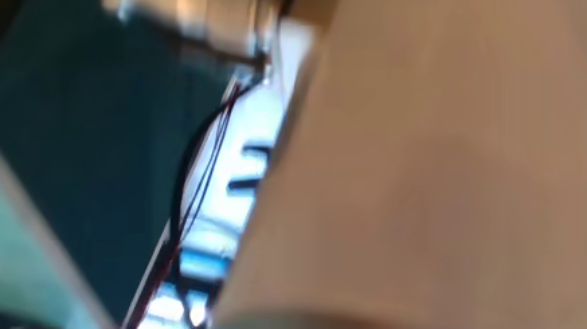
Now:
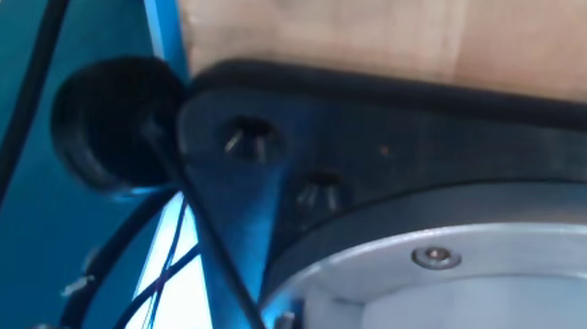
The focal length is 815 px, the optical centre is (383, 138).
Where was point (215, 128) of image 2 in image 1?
out of view
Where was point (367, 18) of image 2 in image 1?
out of view
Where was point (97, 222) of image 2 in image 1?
hidden
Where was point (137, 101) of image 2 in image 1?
out of view
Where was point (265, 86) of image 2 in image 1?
out of view
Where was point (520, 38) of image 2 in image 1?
out of view
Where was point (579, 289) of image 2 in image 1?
out of view
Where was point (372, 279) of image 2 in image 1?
out of view
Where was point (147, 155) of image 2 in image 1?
out of view
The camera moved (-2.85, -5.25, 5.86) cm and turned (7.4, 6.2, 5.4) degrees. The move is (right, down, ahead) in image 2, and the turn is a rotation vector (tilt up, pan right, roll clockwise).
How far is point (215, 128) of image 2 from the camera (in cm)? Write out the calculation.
Match in image 1: out of view, so can't triangulate
Depth by eye: about 13.2 cm
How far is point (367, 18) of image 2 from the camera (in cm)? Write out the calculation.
Match in image 1: out of view, so can't triangulate
Depth by eye: about 11.8 cm
